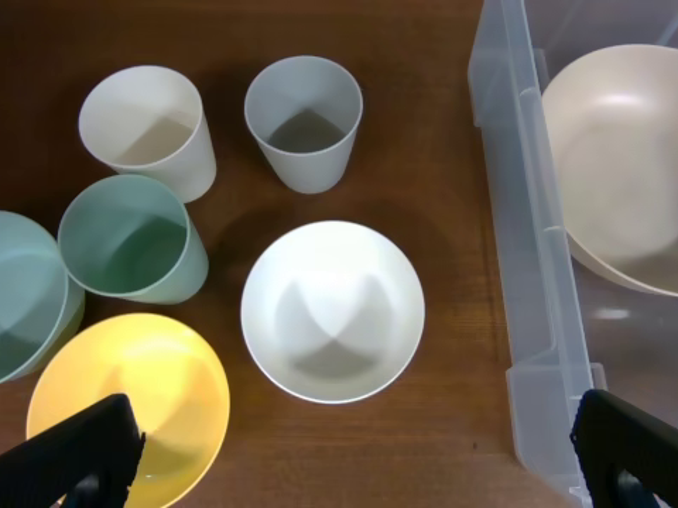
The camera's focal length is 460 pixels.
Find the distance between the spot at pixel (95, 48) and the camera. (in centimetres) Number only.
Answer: 41.9
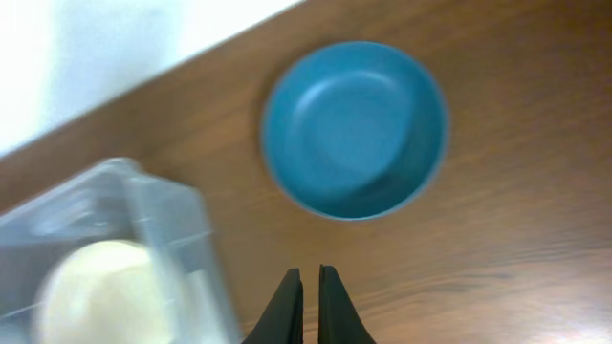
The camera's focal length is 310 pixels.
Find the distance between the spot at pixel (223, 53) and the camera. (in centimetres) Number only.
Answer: 45.7
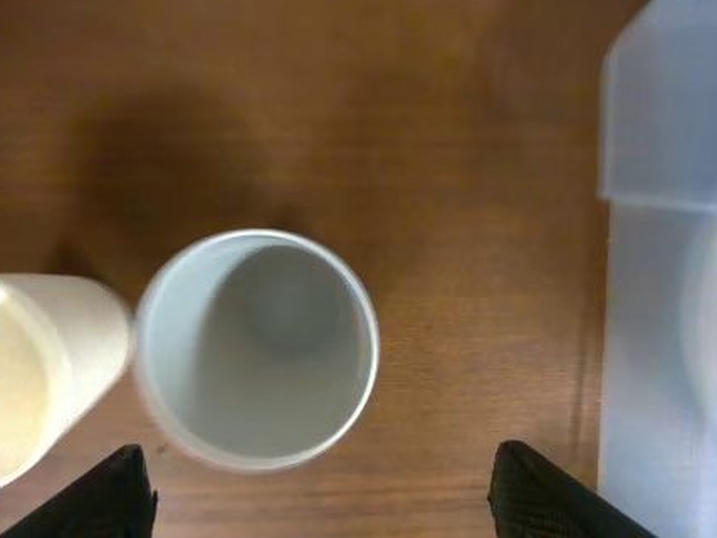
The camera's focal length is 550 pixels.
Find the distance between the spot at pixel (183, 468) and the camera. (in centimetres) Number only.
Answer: 26.5
